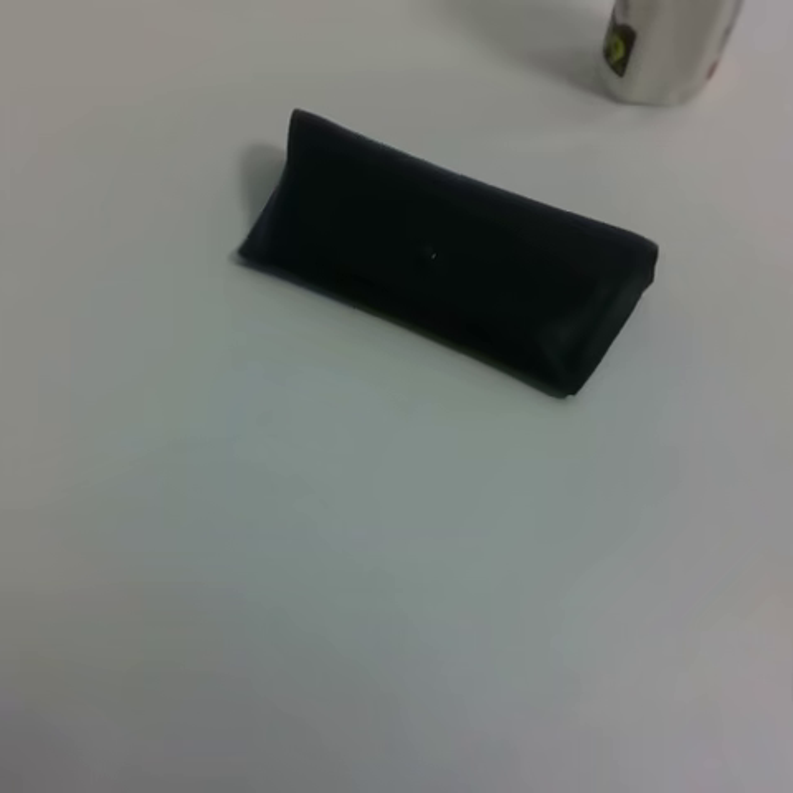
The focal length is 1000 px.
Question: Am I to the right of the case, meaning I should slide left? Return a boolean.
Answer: False

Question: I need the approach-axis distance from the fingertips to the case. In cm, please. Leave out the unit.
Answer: 29

